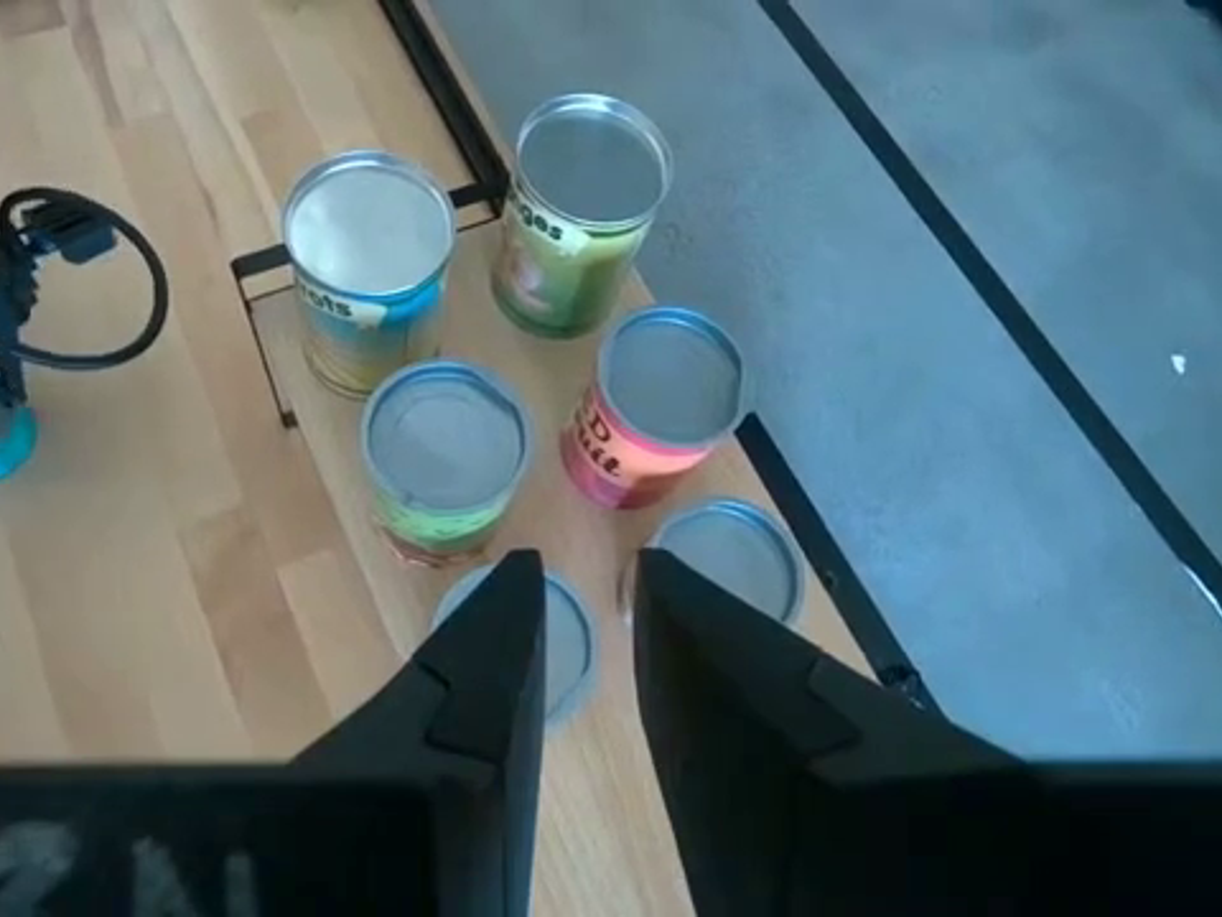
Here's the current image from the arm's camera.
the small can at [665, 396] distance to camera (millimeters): 337
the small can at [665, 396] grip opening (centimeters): 5.9
